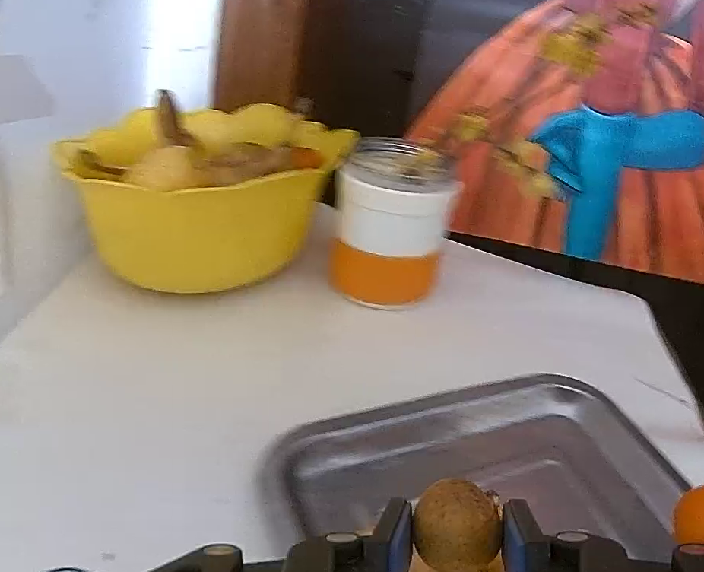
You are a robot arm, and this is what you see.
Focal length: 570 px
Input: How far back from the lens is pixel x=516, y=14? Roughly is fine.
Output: 610 mm.
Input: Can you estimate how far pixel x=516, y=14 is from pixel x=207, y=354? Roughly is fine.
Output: 538 mm.
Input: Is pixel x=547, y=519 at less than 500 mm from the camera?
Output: Yes.
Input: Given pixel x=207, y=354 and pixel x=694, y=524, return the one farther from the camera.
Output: Pixel x=207, y=354.
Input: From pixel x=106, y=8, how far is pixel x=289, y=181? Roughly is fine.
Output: 233 mm.
